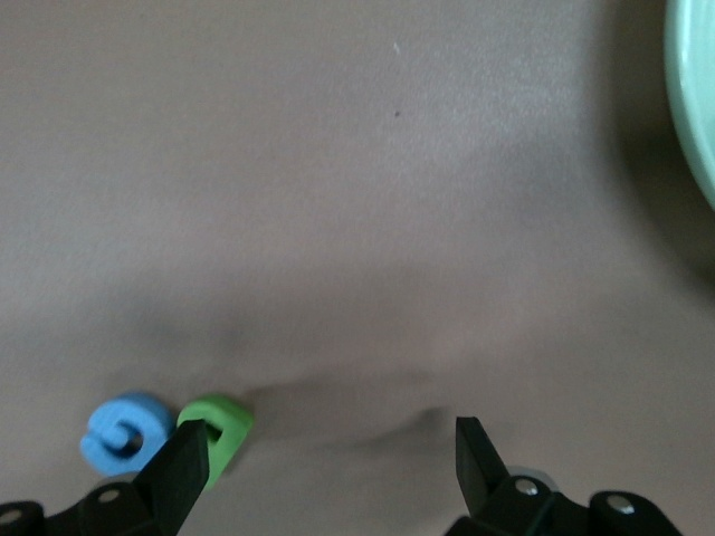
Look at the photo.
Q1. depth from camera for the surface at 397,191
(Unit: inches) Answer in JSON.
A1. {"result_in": 6.1}

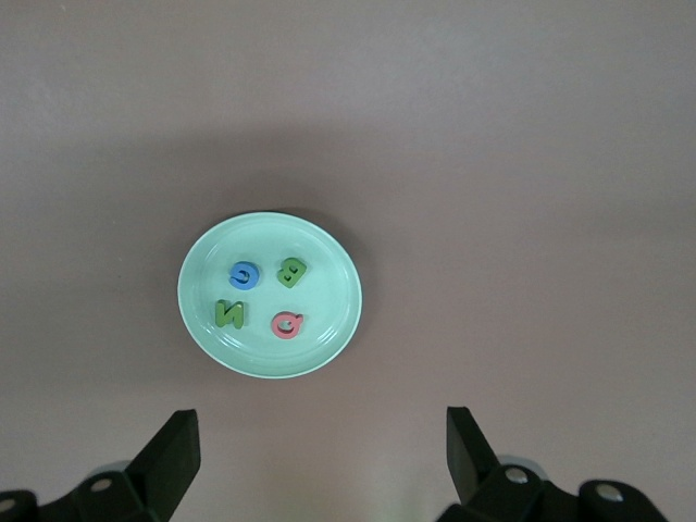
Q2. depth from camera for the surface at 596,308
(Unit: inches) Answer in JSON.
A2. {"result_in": 19.4}

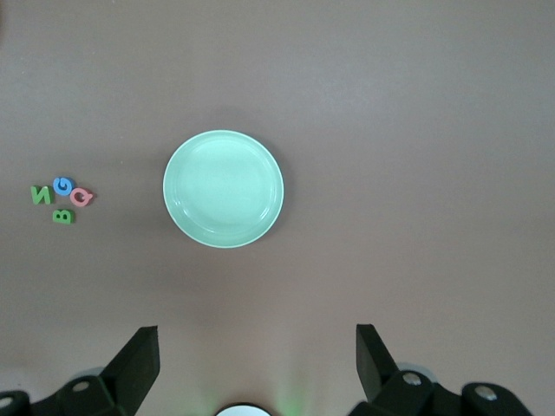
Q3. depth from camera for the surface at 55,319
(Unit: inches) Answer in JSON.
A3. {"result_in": 25.3}

